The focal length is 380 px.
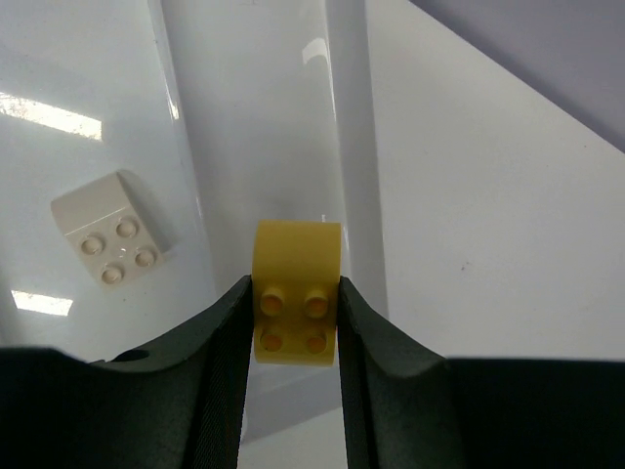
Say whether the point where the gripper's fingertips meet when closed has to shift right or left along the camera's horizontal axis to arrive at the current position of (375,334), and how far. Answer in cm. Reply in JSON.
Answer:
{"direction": "right", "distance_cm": 2.1}

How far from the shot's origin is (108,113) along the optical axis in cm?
17.8

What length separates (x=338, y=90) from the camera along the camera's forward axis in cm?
21.5

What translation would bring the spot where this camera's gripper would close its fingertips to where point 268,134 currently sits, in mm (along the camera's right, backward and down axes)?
(-18, -60, -74)

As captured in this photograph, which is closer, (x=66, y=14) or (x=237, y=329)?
(x=237, y=329)

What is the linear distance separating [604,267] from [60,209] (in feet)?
1.459

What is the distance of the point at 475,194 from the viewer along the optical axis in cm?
28.1

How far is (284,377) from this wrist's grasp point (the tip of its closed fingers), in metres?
0.128

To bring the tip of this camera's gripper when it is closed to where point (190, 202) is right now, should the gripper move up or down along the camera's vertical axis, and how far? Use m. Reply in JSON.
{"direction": "up", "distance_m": 0.036}

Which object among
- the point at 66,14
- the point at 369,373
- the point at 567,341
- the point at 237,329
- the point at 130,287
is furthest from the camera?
the point at 567,341

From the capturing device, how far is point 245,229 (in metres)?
0.216

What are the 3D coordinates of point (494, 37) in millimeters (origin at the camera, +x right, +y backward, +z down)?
(119, -245, -129)

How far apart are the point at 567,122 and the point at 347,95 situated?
204 mm

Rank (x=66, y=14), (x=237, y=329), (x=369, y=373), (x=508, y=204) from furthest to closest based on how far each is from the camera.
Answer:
(x=508, y=204) > (x=66, y=14) > (x=237, y=329) > (x=369, y=373)

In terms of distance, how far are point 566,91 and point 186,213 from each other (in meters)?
0.285

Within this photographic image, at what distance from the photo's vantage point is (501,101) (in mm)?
270

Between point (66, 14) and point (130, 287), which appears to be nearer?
point (66, 14)

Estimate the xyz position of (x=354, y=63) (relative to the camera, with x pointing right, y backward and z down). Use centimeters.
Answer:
(2.3, -20.6, -9.4)

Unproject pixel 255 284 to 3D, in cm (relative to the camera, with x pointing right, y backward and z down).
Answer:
(-1.9, -13.3, 1.7)

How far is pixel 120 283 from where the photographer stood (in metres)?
0.181

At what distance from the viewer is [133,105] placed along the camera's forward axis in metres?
0.181

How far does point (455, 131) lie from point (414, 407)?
0.814 ft

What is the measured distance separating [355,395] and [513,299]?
29.3cm

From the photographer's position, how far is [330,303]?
0.436 ft

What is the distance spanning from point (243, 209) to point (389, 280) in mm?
117

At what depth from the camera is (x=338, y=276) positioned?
0.131 meters

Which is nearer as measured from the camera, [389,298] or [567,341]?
[389,298]
